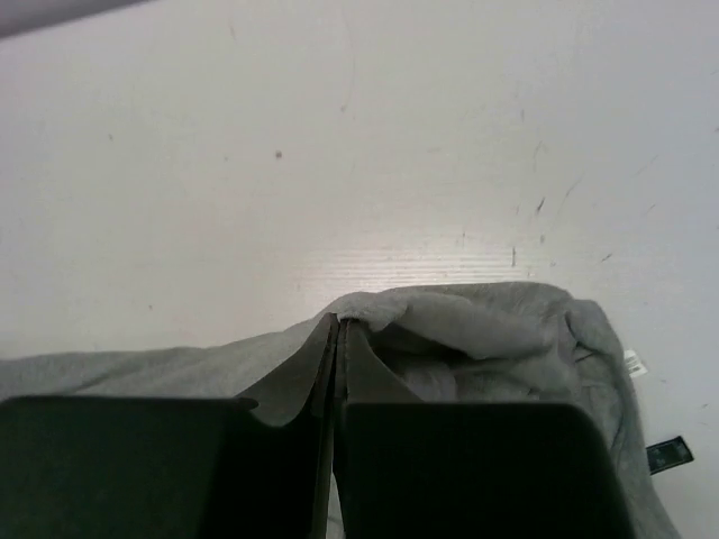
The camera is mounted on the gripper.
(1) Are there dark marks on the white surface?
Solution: Yes, there are several.
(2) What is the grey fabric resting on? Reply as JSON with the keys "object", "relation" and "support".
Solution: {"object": "grey fabric", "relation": "on", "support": "white surface"}
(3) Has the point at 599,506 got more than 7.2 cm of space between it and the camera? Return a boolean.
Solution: False
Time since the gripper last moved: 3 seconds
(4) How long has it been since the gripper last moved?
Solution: It has been 3 seconds since the gripper last moved.
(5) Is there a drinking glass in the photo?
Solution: No, there isn't one.
